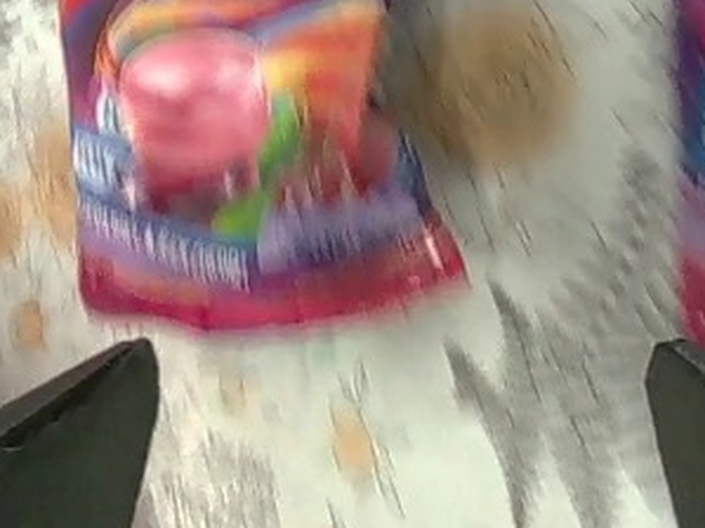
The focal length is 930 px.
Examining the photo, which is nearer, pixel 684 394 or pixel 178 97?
pixel 684 394

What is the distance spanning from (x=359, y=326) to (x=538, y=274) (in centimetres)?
5.1

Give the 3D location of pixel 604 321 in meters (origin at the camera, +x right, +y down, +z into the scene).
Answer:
(0.055, 0.013, 0.198)

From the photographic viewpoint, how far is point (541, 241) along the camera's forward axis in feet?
0.671

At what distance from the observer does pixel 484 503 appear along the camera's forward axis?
0.716 ft

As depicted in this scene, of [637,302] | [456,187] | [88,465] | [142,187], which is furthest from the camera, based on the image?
[142,187]

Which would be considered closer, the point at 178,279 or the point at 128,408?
the point at 128,408

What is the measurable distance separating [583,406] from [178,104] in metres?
0.120

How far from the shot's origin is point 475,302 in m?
0.215

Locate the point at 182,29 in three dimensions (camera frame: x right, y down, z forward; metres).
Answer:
(-0.041, -0.057, 0.224)

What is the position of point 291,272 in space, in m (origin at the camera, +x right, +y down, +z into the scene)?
(-0.013, 0.002, 0.208)

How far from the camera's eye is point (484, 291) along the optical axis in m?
0.213

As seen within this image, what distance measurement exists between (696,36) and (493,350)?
0.284 feet

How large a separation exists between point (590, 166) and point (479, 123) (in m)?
0.028

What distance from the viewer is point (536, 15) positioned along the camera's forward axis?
0.201m

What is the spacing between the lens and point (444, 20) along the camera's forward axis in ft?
0.700

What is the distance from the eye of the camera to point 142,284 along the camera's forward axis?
245 millimetres

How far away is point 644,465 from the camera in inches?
7.67

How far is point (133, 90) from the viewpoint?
0.237m

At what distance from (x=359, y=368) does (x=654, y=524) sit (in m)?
0.081

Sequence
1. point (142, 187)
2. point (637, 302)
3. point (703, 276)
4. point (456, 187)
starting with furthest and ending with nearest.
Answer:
point (142, 187) → point (456, 187) → point (637, 302) → point (703, 276)

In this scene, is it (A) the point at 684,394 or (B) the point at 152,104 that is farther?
(B) the point at 152,104

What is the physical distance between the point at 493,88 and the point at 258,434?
0.116 metres
